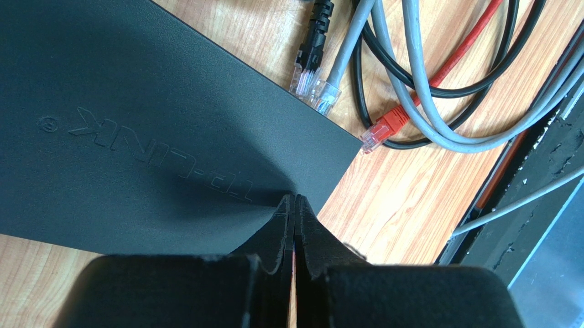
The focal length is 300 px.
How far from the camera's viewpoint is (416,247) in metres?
0.26

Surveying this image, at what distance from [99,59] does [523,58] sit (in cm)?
27.3

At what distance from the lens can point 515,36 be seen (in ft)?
0.69

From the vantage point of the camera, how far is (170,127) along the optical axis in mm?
117

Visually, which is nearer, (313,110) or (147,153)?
(147,153)

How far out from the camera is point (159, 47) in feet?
0.34

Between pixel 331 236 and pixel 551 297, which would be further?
pixel 551 297

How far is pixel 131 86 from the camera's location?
0.11 m

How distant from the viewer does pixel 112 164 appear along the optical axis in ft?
0.37

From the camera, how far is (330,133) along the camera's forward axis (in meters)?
0.15

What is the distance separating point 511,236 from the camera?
31.7 cm

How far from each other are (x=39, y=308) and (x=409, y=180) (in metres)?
0.23

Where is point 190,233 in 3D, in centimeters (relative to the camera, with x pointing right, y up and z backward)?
(-4.9, -3.1, -13.8)

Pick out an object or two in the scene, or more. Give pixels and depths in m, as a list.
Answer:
- red plug [385,128]: 0.176 m

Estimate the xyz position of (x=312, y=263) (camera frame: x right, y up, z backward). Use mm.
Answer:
(4, -23, -71)

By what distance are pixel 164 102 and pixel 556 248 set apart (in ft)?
1.59

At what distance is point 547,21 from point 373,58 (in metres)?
0.16

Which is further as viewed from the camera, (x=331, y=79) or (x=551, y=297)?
(x=551, y=297)
